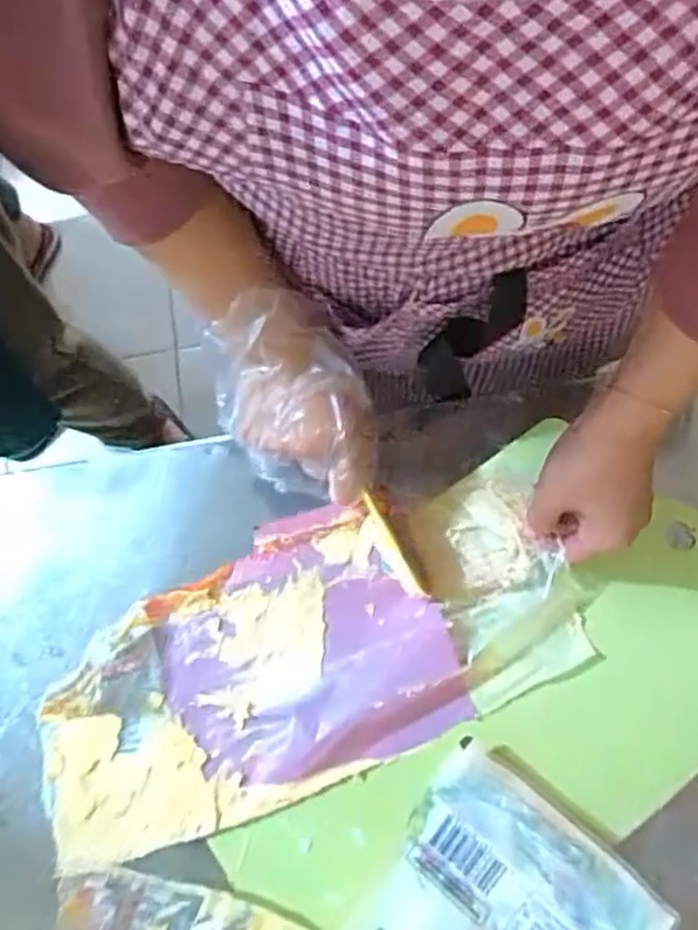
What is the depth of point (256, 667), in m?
0.46
